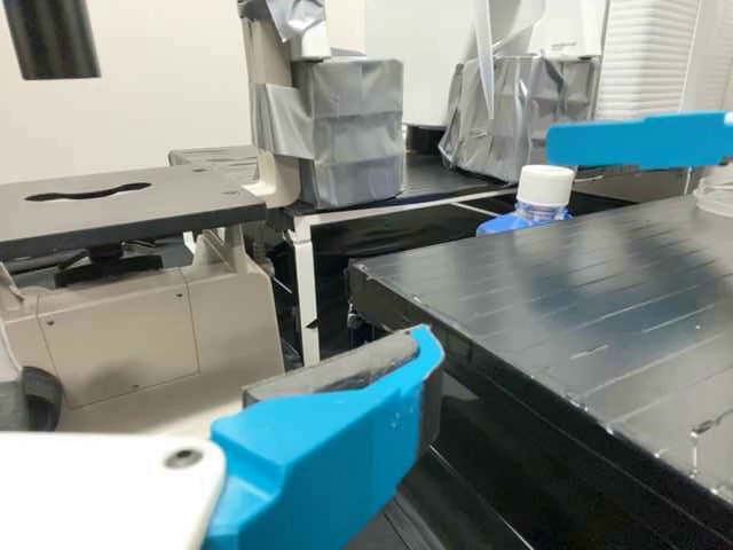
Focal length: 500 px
What's the distance to pixel (347, 69) from the camera position?
A. 160.5 cm
B. 18.1 cm
C. 37.5 cm
D. 77.6 cm
C.
What is the depth value of pixel (709, 309)?
A. 22.1 cm
B. 50.9 cm
C. 33.5 cm
A.
Is pixel (274, 314) nearer to the camera than pixel (528, 422), or the other way round?
A. pixel (274, 314)
B. pixel (528, 422)
B.
Pixel (641, 288) is less than 40 cm from camera, true?
A. No
B. Yes
B.
